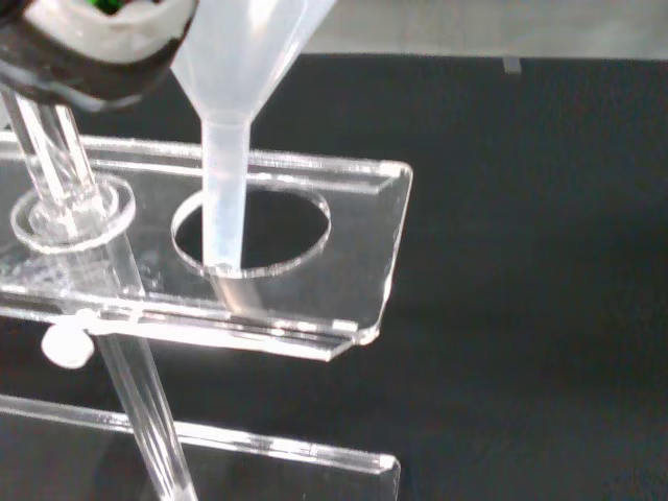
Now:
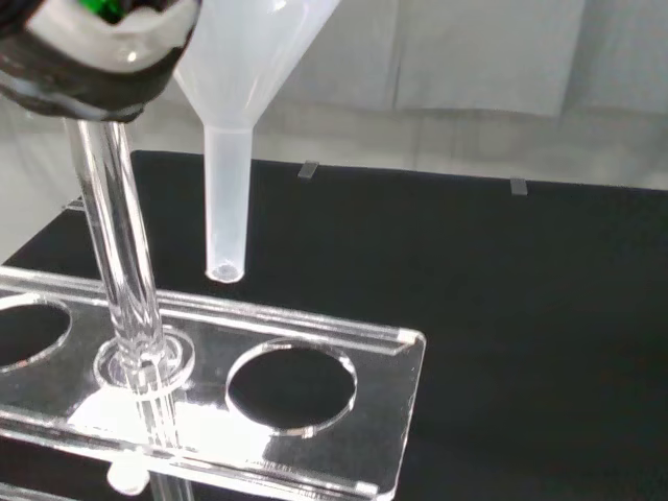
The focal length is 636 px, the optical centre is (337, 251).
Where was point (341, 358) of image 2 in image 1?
[312, 196]
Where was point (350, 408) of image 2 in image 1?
[322, 245]
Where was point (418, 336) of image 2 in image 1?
[403, 168]
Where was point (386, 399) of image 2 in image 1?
[367, 234]
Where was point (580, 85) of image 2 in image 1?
out of view
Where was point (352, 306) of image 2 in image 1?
hidden
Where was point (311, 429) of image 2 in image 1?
[276, 268]
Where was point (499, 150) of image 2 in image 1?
[489, 33]
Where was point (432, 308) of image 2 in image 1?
[423, 192]
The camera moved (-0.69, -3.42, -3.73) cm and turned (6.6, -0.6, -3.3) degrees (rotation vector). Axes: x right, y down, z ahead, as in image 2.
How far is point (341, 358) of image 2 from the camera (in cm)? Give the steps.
Same point in image 1: (312, 196)
Lens distortion: small
With the camera's turn undone = (312, 196) rotated by (-6.6, 0.6, 3.3) degrees = (320, 268)
Disparity in y = 268 - 358 = -90 px
Pixels from centre = 268 - 251 = 17 px
Depth = (focal length * move down - pixels from centre * move ahead) / disparity = (636 * (-3.42) - 17 * (-3.73)) / (-90) = (-2175.12 - (-63.41)) / (-90) = -2111.71 / (-90) = 23.5 cm
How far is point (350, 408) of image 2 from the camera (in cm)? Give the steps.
Same point in image 1: (322, 245)
Lens distortion: small
With the camera's turn undone = (322, 245) rotated by (-6.6, 0.6, 3.3) degrees = (327, 318)
Disparity in y = 318 - 408 = -90 px
Pixels from centre = 318 - 251 = 67 px
Depth = (focal length * move down - pixels from centre * move ahead) / disparity = (636 * (-3.42) - 67 * (-3.73)) / (-90) = (-2175.12 - (-249.91)) / (-90) = -1925.21 / (-90) = 21.4 cm
